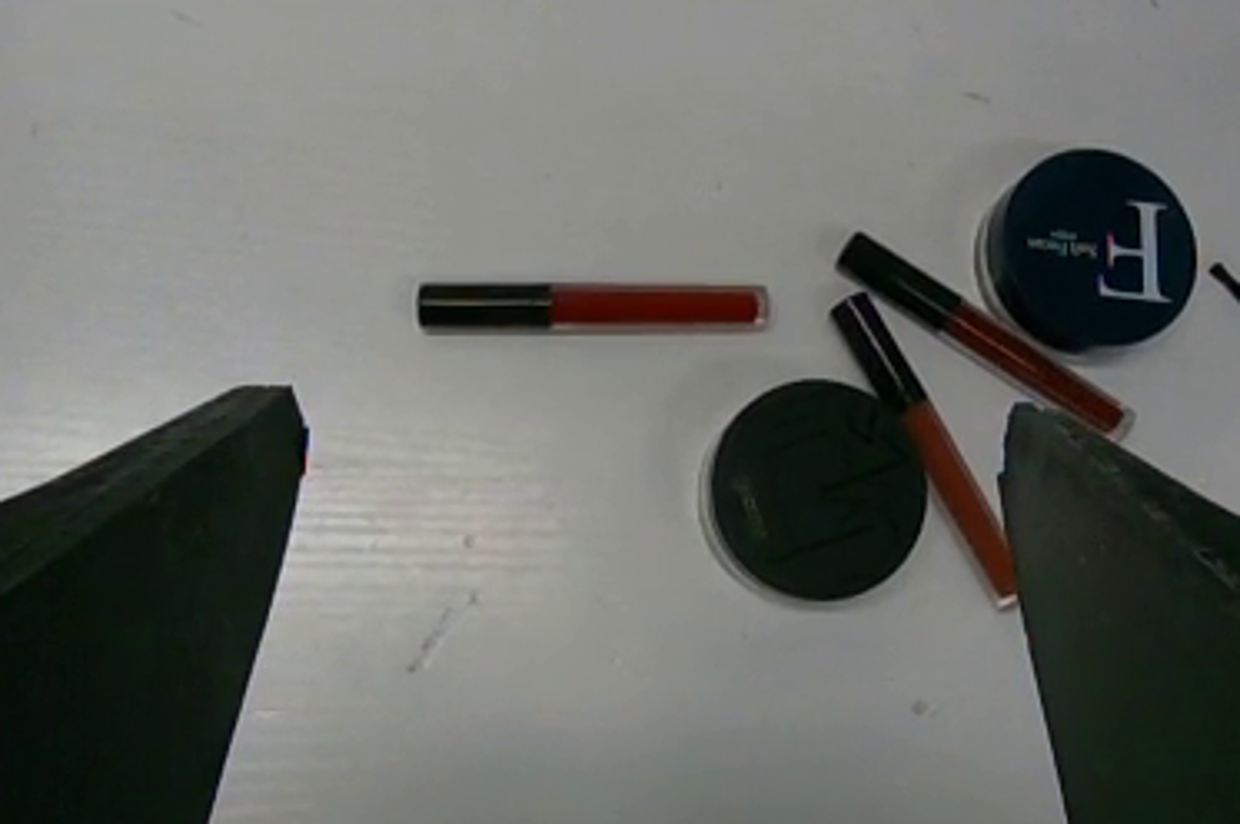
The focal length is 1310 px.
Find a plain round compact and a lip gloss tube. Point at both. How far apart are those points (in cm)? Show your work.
Plain round compact: at (816, 493), depth: about 36.4 cm
Lip gloss tube: at (530, 304), depth: about 38.7 cm
Difference in the image plane: about 9.8 cm
Depth difference = 38.7 - 36.4 = 2.3 cm
Straight-line distance = sqrt(difference in the image plane^2 + depth difference^2) = sqrt(9.8^2 + 2.3^2) = 10.1 cm
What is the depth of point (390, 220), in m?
0.40
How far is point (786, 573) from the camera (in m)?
0.36
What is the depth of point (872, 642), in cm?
38.3
